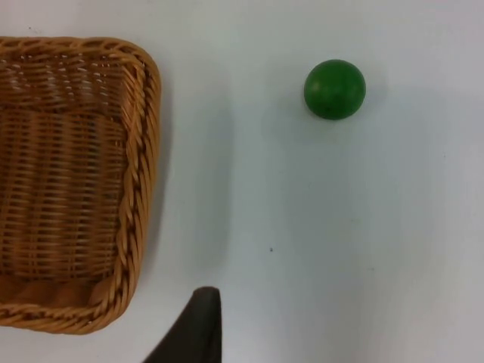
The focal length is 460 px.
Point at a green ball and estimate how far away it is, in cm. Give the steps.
Pixel: (334, 90)
Edges: (304, 89), (365, 89)
Apparent size = 365 - 304 = 61 px
Real size: about 4.4 cm
Distance from the camera = focal length * real size / apparent size = 460 * 4.4 / 61 = 33.2 cm
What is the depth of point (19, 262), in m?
0.329
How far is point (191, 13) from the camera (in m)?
0.387
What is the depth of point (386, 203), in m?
0.344
